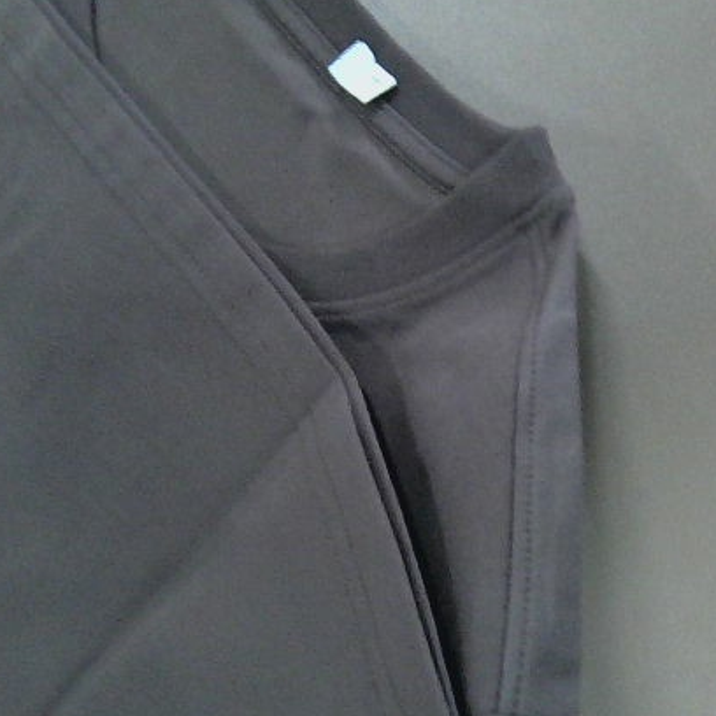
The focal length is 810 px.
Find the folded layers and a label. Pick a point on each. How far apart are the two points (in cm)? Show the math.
Folded layers: at (102, 416), depth: about 27.0 cm
Label: at (358, 71), depth: about 24.2 cm
Gap across the image: about 13.5 cm
Depth gap = 27.0 - 24.2 = 2.8 cm
Straight-line distance = sqrt(gap across the image^2 + depth gap^2) = sqrt(13.5^2 + 2.8^2) = 13.8 cm
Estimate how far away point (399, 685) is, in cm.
19.0
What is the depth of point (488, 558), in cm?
19.2
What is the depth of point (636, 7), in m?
0.242
